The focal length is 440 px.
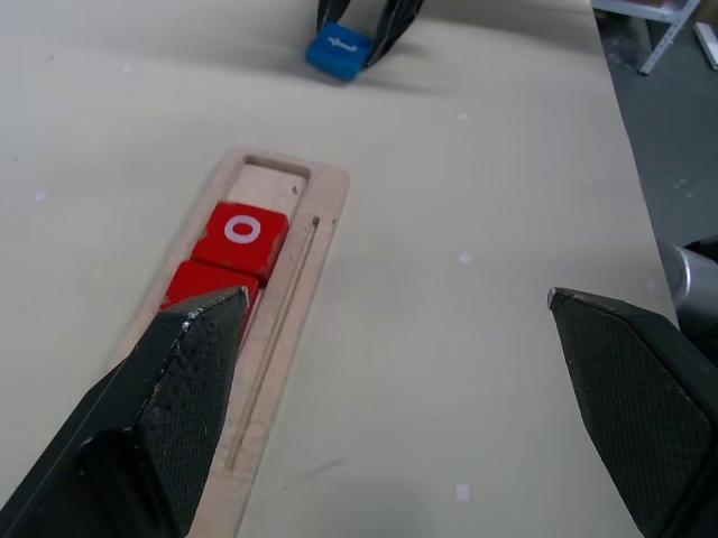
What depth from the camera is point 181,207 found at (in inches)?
7.61

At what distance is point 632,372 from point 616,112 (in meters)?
0.25

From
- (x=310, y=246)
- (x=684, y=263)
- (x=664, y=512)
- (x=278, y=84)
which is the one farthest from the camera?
(x=684, y=263)

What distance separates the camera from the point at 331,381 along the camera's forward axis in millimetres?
159

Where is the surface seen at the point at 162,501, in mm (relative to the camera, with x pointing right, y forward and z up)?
(-28, 63, -33)

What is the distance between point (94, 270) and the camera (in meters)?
0.17

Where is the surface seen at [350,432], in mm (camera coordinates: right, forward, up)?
(-3, 150, -55)

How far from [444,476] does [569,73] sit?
0.26 m

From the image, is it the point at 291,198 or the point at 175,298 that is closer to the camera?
the point at 175,298

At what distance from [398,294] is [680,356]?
0.393 feet

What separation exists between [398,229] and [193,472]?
5.62 inches

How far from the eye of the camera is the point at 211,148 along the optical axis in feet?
0.70

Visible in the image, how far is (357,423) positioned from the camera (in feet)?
0.50

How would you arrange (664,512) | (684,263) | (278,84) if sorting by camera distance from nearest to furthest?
(664,512) → (278,84) → (684,263)

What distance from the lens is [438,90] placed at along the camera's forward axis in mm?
251

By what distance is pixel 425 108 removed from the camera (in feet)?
0.79

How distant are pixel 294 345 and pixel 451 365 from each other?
0.193 ft

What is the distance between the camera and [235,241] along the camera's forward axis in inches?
6.86

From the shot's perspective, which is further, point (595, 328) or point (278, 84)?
point (278, 84)

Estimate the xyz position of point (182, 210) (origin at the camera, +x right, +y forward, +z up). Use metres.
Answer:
(-0.077, 0.193, 0.026)

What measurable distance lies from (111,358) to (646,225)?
0.24 meters

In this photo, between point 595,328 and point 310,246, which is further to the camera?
point 310,246

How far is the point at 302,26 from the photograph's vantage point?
268 millimetres
